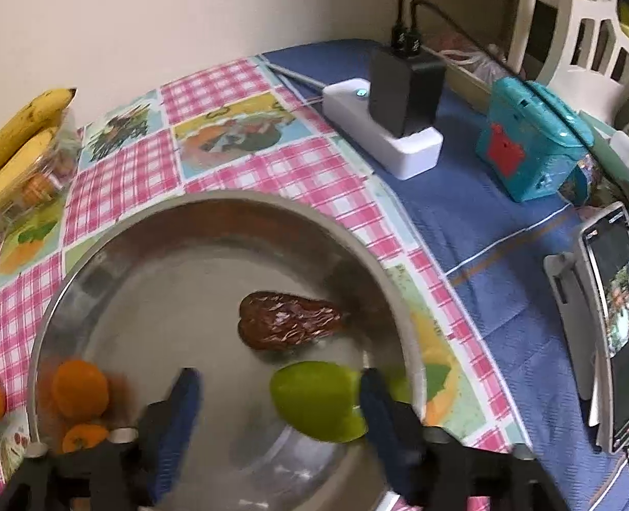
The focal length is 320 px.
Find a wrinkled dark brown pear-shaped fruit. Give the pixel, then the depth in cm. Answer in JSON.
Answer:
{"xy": [286, 321], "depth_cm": 15.6}

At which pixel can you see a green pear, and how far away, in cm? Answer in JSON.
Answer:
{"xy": [315, 403], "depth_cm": 12.9}

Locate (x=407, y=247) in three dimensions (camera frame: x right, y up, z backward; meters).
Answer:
(0.063, 0.006, -0.205)

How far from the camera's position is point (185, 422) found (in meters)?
0.080

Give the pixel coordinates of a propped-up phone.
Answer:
(623, 321)

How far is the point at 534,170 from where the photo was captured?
201mm

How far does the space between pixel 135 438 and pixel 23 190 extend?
0.330 metres

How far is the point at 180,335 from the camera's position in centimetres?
17.8

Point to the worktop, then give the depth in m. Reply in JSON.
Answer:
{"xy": [227, 110], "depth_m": 0.305}

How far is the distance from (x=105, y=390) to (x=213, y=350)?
0.242ft

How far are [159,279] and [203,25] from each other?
0.355 m

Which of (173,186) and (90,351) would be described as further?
(173,186)

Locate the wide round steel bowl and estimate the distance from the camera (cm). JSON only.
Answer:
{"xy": [114, 269], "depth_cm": 18.4}

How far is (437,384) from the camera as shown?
159 millimetres

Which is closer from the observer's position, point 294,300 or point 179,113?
point 294,300

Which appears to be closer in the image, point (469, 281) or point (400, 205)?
point (469, 281)

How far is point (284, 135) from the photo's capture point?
0.849 ft

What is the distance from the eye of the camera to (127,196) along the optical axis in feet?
0.765

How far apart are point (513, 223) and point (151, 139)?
35.2cm

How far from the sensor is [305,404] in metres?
0.130

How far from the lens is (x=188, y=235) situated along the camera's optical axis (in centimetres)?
19.9

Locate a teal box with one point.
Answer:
[530,141]

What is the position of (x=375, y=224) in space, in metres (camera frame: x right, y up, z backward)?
(0.042, 0.022, -0.213)
